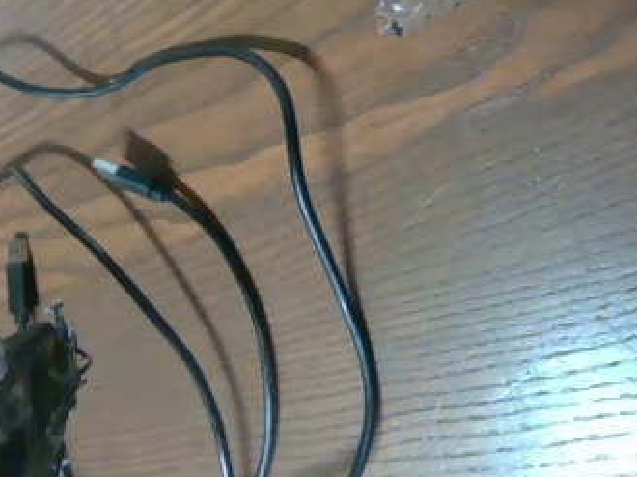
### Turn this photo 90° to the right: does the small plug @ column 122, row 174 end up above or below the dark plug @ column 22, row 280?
below

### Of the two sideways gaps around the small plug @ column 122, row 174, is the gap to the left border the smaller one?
yes

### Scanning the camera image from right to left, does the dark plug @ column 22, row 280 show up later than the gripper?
yes

